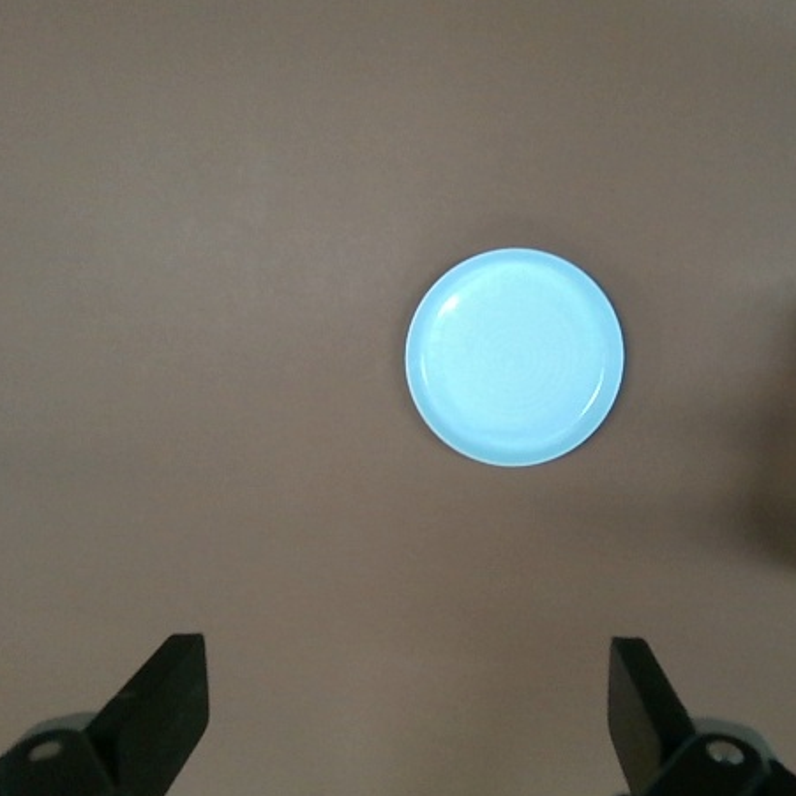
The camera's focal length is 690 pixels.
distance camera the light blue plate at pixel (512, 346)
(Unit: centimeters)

59.4 cm

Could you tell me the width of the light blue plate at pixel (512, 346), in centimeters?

18.6 cm

